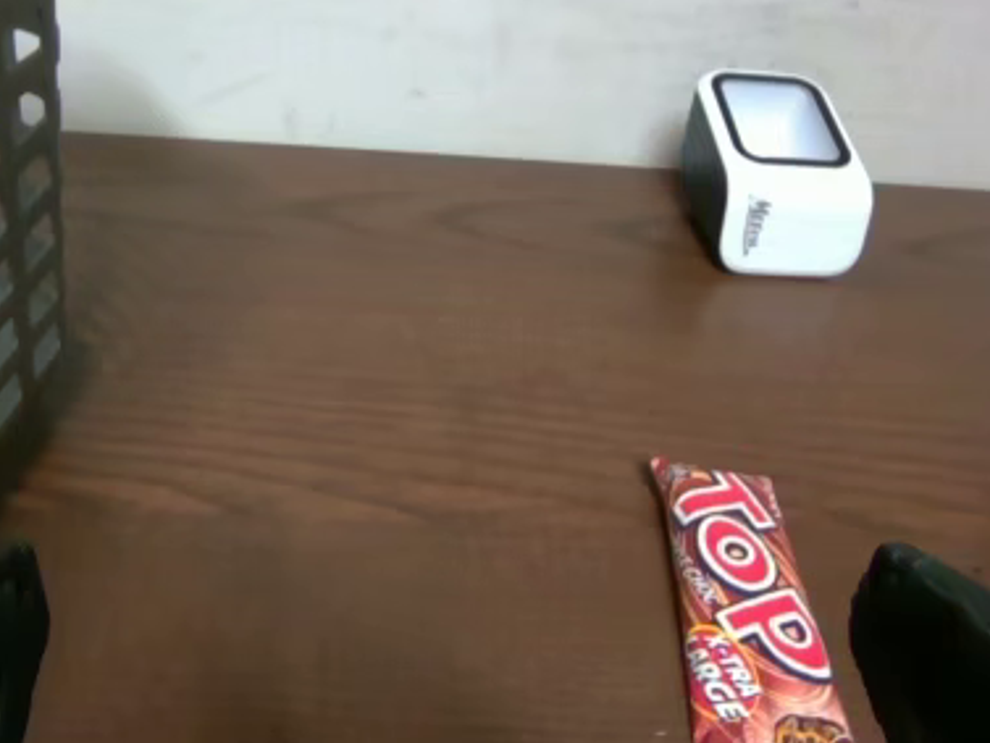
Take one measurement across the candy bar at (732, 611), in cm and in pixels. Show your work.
Real size ≈ 4.2 cm
Edges: (680, 619), (805, 600)
Apparent size = √((805 − 680)² + (619 − 600)²) = 126 px
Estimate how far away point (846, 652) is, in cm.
28.9
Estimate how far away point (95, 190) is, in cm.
53.4
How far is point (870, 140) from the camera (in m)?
0.624
